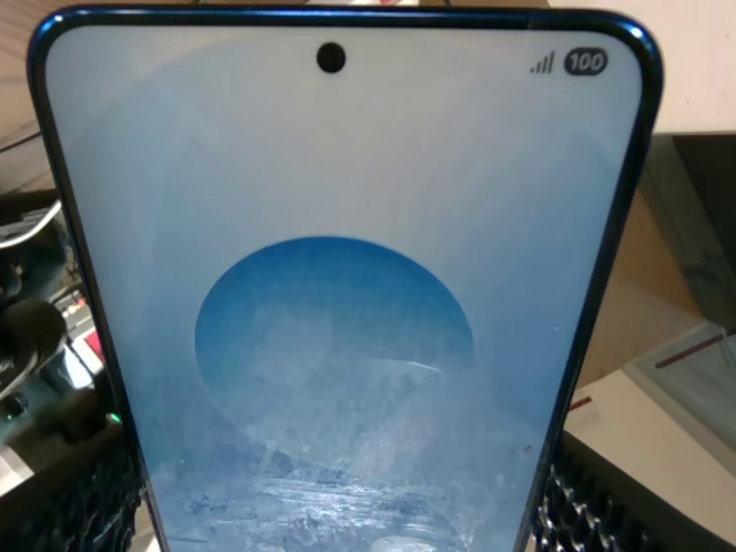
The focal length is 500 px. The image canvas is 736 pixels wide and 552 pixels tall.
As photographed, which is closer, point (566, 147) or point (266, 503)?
point (566, 147)

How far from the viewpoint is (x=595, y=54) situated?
60 millimetres

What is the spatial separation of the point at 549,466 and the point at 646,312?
102.6 cm

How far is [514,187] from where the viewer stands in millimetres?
67

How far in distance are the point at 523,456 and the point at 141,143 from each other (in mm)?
78

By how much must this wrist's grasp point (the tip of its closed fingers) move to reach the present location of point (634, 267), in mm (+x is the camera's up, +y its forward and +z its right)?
(50, 871, 508)

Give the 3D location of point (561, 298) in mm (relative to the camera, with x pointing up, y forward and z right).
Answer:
(-3, 74, 28)

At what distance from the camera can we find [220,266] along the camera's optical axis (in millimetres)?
72

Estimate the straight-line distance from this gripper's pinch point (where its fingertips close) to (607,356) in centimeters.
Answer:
103.3

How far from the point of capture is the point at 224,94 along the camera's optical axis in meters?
0.062

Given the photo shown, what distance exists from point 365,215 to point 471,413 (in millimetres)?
38

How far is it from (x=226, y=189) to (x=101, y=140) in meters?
0.017

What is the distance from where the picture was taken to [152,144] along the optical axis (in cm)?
6.4

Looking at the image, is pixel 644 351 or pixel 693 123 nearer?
pixel 693 123

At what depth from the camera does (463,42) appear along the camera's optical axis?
59 millimetres

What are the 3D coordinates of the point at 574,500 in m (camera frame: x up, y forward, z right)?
(-0.036, 0.080, 0.033)

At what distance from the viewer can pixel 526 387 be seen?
0.081m

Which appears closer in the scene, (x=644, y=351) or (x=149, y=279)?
(x=149, y=279)

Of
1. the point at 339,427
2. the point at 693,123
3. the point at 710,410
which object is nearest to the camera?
the point at 339,427

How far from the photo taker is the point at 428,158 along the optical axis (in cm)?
6.5

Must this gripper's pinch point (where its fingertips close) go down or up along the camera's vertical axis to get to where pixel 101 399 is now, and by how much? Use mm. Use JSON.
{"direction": "down", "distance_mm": 81}

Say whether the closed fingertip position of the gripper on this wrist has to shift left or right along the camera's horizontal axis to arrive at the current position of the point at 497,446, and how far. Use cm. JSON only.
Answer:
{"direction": "right", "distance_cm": 2.8}

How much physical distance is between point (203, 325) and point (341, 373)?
0.075ft

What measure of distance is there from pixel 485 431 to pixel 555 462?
0.014m

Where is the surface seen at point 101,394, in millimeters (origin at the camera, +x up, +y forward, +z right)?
(-111, 450, -249)

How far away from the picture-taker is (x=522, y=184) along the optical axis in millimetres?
67

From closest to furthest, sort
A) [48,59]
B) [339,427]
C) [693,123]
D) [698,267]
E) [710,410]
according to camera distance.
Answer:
[48,59] < [339,427] < [693,123] < [698,267] < [710,410]
